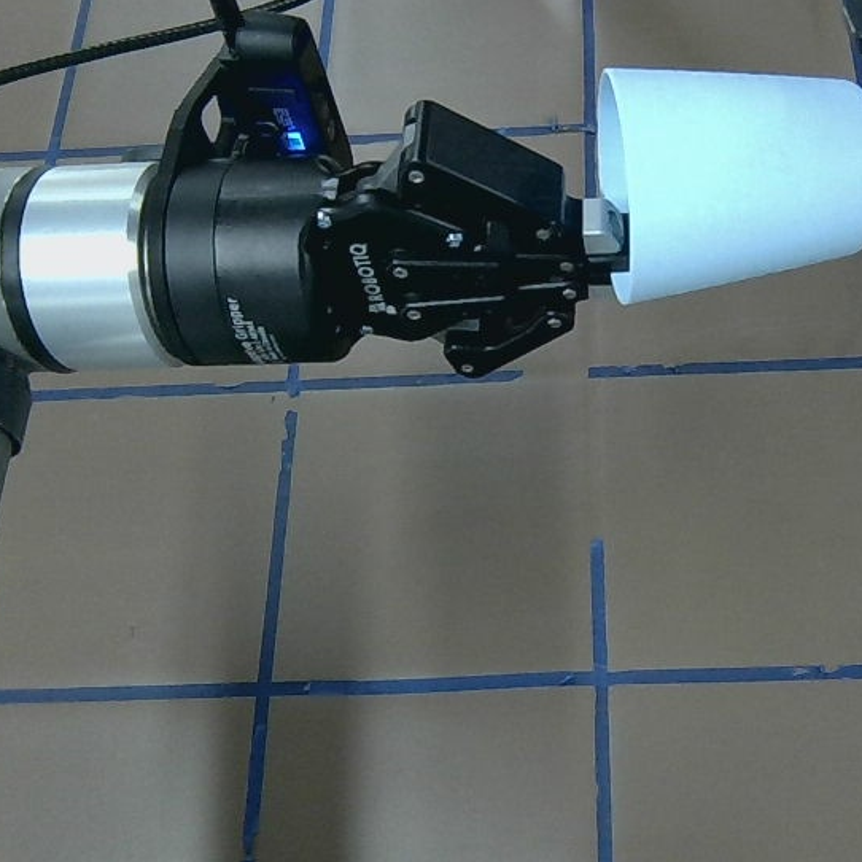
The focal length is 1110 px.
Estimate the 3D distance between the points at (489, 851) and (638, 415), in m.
0.332
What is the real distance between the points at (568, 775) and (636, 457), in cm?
23.8
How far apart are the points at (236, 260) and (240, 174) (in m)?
0.034
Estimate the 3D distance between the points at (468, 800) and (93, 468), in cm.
39.3
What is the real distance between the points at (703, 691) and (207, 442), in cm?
42.8
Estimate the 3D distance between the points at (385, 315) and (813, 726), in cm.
49.5
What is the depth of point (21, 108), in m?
1.034
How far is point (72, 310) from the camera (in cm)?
38.0
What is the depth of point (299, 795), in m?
0.766
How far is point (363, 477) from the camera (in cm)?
86.1
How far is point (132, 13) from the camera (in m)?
1.060
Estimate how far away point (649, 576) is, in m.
0.814
